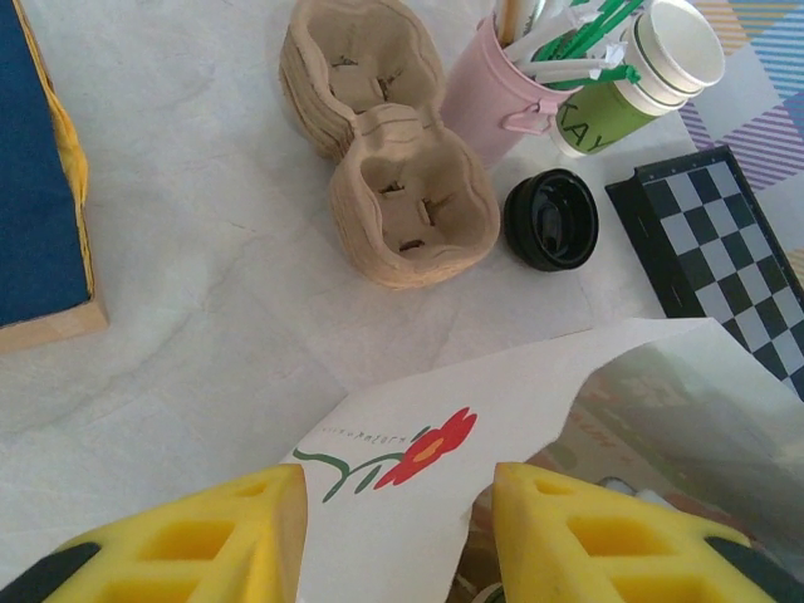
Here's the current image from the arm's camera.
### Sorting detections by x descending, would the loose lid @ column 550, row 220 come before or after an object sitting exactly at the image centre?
before

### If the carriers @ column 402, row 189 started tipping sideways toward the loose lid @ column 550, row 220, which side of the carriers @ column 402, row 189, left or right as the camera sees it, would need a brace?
right

